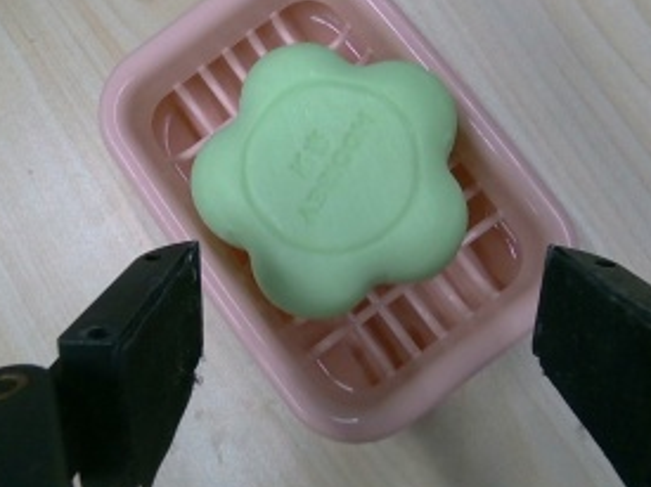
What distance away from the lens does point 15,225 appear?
171 mm

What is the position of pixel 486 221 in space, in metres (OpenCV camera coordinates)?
(0.044, -0.006, 0.141)

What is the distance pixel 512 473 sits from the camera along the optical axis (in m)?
0.152

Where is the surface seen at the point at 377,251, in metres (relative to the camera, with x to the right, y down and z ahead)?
(0.011, 0.002, 0.111)

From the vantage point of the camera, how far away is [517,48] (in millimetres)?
162

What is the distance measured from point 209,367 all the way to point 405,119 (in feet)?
0.324

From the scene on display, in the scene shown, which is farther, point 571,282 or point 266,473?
point 266,473

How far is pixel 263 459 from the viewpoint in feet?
0.518

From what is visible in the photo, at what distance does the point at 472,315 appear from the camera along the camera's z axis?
135mm

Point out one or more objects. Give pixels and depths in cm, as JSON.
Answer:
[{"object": "green flower-shaped soap", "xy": [332, 178], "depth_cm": 11.1}, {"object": "pink soap dish", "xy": [176, 83], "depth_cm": 14.6}]

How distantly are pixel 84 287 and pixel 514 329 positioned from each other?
0.132 metres

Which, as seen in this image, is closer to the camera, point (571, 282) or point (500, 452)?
point (571, 282)

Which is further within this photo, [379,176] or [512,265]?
[512,265]

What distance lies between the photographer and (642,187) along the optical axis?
0.156 meters

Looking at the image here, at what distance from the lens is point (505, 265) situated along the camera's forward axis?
138mm

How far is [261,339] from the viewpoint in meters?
0.128

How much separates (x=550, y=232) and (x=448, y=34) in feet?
0.252

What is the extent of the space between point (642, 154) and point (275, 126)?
0.116m
